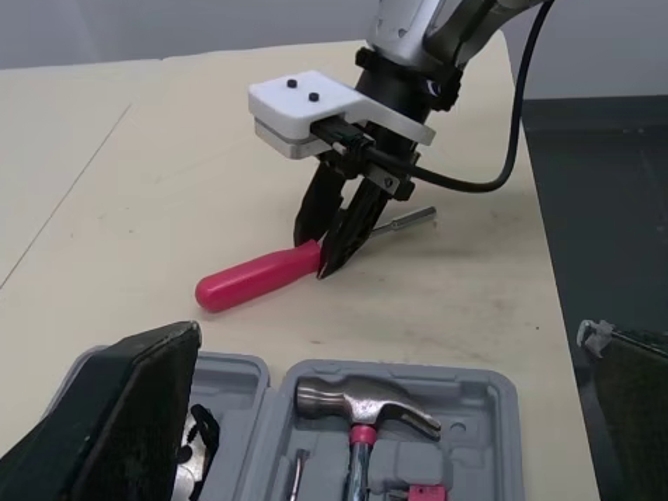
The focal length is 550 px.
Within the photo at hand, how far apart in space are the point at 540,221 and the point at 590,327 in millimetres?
293

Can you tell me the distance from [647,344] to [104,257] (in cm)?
39.7

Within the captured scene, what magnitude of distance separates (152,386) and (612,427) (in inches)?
2.92

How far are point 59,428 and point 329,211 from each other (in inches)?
11.99

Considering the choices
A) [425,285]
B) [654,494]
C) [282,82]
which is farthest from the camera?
[425,285]

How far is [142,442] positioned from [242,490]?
193 millimetres

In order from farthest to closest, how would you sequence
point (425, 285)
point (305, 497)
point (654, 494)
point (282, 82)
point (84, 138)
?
1. point (84, 138)
2. point (425, 285)
3. point (282, 82)
4. point (305, 497)
5. point (654, 494)

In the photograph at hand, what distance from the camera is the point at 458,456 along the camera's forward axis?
25.1cm

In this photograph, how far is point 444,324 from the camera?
0.321 metres

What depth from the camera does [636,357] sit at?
8.2 cm

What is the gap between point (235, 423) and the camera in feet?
0.902

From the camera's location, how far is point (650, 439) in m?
0.078

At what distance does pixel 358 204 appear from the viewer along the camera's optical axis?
34.0 centimetres

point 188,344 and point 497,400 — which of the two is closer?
point 188,344

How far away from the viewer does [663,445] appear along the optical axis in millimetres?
75

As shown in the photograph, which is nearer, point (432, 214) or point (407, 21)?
point (407, 21)

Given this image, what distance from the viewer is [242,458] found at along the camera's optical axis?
0.259m

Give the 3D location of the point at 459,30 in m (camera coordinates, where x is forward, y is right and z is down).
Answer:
(0.280, 0.063, -0.109)

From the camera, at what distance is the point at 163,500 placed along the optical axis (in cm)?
7.9

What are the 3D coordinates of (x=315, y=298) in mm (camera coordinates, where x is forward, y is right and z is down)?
(351, -12, 31)

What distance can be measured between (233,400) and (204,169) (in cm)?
24.9

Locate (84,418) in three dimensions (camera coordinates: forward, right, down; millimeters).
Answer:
(64, -29, 20)

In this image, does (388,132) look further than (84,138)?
No
